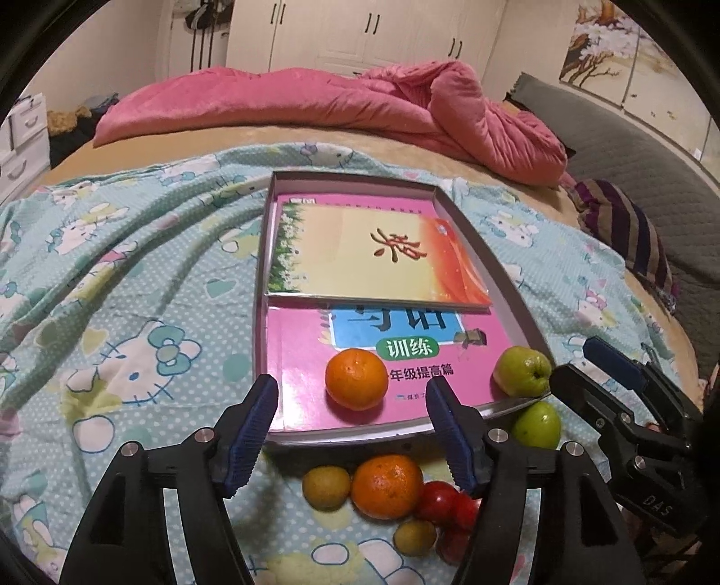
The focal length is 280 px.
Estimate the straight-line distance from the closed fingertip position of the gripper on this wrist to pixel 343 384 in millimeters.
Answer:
24

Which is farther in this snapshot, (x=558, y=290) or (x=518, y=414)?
(x=558, y=290)

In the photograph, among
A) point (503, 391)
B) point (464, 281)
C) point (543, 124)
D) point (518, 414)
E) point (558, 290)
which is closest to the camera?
point (518, 414)

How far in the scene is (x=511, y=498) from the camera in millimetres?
49

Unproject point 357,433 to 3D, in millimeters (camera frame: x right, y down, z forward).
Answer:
(1, 68, 141)

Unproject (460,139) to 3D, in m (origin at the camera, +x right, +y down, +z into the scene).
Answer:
(0.272, -0.435, 0.584)

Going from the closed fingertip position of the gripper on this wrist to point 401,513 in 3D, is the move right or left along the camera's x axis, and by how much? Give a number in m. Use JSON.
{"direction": "right", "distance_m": 0.025}

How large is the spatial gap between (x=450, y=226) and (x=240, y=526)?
1.167ft

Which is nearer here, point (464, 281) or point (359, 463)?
point (359, 463)

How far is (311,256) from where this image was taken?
0.237 metres

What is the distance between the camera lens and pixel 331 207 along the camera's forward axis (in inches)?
11.61

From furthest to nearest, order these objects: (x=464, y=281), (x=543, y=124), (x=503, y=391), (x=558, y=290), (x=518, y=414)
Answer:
1. (x=543, y=124)
2. (x=558, y=290)
3. (x=464, y=281)
4. (x=503, y=391)
5. (x=518, y=414)

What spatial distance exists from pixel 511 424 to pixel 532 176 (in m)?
0.706

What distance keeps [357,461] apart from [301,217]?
23.0 centimetres

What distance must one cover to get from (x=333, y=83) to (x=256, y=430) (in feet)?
3.657

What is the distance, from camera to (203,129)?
0.481 meters

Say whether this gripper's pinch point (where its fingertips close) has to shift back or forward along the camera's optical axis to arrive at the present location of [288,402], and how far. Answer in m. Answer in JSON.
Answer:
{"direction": "forward", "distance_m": 0.032}

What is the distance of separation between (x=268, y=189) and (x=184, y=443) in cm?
26.6

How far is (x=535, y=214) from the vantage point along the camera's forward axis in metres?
0.450

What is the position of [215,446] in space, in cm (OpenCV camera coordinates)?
(-4.3, 4.3, 7.0)

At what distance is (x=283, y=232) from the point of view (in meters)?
0.252

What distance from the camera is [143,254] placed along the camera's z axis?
0.663 feet

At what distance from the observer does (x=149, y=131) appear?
44.0 centimetres

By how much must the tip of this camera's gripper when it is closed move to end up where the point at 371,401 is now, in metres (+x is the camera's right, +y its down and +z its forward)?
(0.010, 0.019, 0.024)

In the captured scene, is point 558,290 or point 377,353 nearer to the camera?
point 377,353

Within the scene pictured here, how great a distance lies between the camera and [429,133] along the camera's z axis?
603 mm

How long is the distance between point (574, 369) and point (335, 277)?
7.24 inches
